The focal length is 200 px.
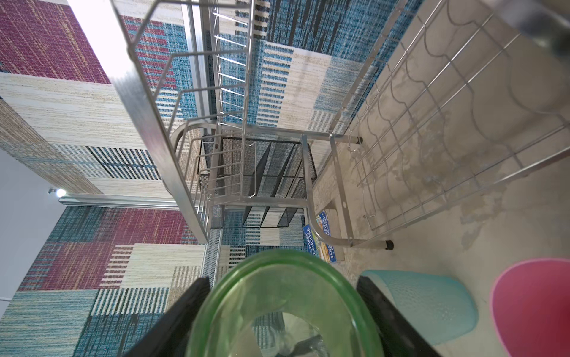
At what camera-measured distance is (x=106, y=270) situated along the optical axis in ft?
2.235

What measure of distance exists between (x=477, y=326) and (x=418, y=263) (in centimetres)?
8.7

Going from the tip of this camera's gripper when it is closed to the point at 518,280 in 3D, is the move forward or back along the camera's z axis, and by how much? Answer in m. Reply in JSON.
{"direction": "forward", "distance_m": 0.038}

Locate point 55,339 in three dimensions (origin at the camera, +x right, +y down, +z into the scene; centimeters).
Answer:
(-64.7, 43.5, 57.2)

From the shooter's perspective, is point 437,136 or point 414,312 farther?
point 437,136

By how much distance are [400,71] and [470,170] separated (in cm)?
21.5

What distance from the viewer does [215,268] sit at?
2.418 ft

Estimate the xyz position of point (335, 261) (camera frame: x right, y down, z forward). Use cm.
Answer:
(14.0, 20.8, 52.5)

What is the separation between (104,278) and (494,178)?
3.262ft

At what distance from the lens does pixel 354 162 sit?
506mm

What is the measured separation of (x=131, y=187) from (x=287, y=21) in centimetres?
74.2

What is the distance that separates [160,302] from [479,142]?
885 mm

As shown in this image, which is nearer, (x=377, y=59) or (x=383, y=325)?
(x=383, y=325)

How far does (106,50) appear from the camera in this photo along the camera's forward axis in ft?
0.241

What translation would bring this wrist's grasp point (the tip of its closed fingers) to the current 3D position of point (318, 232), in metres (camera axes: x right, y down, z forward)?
(0.064, 0.041, 0.255)

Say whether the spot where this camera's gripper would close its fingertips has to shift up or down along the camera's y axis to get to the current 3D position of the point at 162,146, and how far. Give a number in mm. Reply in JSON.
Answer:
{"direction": "up", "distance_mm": 66}

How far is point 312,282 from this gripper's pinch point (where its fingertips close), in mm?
24

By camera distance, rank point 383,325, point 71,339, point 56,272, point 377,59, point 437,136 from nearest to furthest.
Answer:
point 383,325
point 437,136
point 377,59
point 71,339
point 56,272

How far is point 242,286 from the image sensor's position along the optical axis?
0.250 ft

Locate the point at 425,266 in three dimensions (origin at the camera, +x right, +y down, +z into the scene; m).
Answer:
(0.215, 0.125, 0.299)

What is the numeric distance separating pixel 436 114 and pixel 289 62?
297 mm

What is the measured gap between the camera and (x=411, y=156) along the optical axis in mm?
334

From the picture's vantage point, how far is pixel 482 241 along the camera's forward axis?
0.760ft

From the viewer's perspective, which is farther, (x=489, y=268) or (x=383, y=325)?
(x=489, y=268)

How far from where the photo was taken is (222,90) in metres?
0.477

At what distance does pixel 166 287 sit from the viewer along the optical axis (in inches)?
27.32

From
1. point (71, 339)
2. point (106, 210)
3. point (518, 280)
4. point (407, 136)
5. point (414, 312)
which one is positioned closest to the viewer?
point (518, 280)
